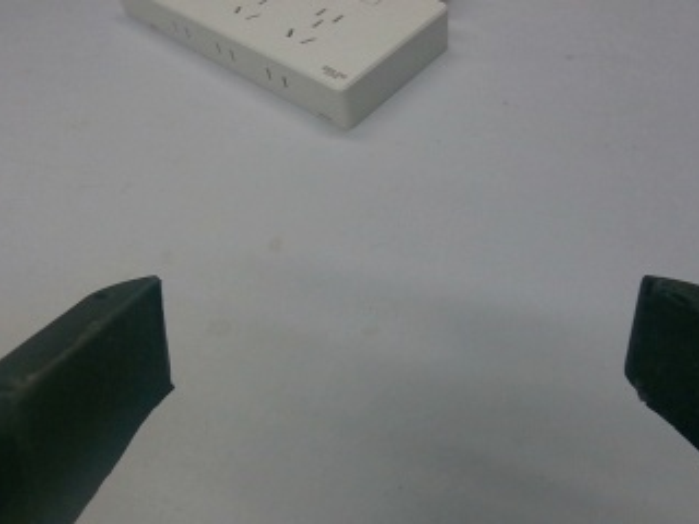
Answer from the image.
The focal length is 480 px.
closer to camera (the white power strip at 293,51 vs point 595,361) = Point 595,361
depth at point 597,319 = 6.7 inches
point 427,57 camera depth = 10.0 inches
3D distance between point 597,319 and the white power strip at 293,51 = 7.3 inches
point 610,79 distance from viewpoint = 9.3 inches
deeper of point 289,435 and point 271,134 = Point 271,134
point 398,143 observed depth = 9.0 inches
